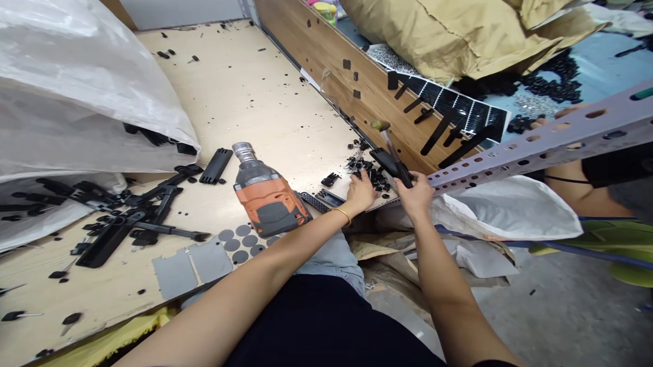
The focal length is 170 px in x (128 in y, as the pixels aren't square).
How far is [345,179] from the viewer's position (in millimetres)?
459

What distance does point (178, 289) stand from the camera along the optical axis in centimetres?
36.3

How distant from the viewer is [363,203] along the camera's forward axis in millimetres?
341

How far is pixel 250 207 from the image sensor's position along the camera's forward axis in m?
0.197

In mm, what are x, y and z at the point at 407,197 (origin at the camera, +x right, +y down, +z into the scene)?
(164, 38, 332)

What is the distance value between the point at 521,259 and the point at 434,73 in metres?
1.567

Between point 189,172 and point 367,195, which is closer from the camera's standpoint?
point 367,195

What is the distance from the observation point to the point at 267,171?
210mm

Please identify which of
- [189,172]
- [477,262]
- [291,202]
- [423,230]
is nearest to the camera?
[291,202]

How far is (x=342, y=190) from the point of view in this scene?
44.7cm

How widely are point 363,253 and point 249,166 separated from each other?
479 mm

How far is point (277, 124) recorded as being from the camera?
516mm

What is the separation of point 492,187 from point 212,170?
86.7 centimetres

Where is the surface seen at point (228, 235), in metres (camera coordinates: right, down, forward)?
(-0.228, 0.159, 0.399)

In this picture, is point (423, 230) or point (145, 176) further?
point (145, 176)

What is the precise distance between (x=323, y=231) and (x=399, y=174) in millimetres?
220

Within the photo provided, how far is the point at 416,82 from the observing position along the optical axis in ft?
1.586

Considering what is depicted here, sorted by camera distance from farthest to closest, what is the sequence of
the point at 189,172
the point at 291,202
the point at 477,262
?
the point at 477,262
the point at 189,172
the point at 291,202

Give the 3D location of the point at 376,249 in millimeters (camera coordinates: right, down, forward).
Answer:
(154, 264, 511)

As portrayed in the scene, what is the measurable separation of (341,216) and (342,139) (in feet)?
1.062

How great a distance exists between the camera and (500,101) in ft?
1.918

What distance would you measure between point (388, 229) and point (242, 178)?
2.821ft

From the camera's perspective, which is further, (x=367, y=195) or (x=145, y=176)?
(x=145, y=176)
